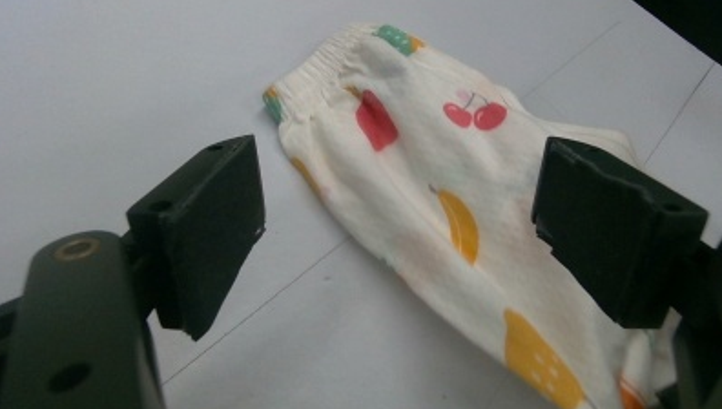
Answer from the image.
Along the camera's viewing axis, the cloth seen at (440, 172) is 186 mm out.
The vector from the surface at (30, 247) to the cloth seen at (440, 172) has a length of 165 mm.
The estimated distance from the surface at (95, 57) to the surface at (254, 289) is 138 mm.
